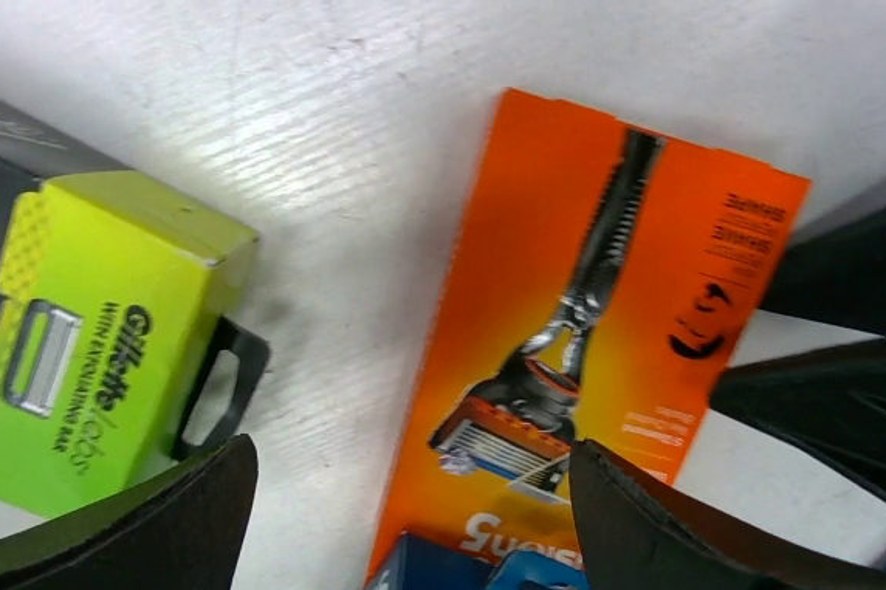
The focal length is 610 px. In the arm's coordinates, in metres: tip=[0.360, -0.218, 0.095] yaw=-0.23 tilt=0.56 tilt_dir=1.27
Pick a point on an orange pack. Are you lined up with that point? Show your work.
Orange pack: pixel (618, 251)
Spot straight below the gripper: (414, 373)
Gap right in the image ≈ 0.063 m
Gap up in the image ≈ 0.041 m
Image right, in the arm's axes = (cos(yaw), sin(yaw)) = (cos(-0.23), sin(-0.23)) = (0.974, -0.228)
Image up, in the arm's axes = (-sin(yaw), cos(yaw)) = (0.228, 0.974)
Move = gap right * image right + gap up * image up = 0.063 * (0.974, -0.228) + 0.041 * (0.228, 0.974) = (0.071, 0.026) m
New position = tip + move = (0.360, -0.218) + (0.071, 0.026) = (0.431, -0.192) m
Length of the move = sqrt(0.071^2 + 0.026^2) = 0.076 m
Lined up (within 0.02 m)? 0.076 >= 0.02, so no
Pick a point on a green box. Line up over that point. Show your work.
Green box: pixel (92, 279)
Spot straight below the gripper: (414, 373)
Gap right in the image ≈ -0.085 m
Gap up in the image ≈ 0.037 m
Image right, in the arm's axes = (cos(yaw), sin(yaw)) = (cos(-0.23), sin(-0.23)) = (0.974, -0.228)
Image up, in the arm's axes = (-sin(yaw), cos(yaw)) = (0.228, 0.974)
Move = gap right * image right + gap up * image up = -0.085 * (0.974, -0.228) + 0.037 * (0.228, 0.974) = (-0.074, 0.055) m
New position = tip + move = (0.360, -0.218) + (-0.074, 0.055) = (0.286, -0.163) m
Length of the move = sqrt((-0.074)^2 + 0.055^2) = 0.092 m
Lined up before the move (within 0.02 m)? 0.092 >= 0.02, so no
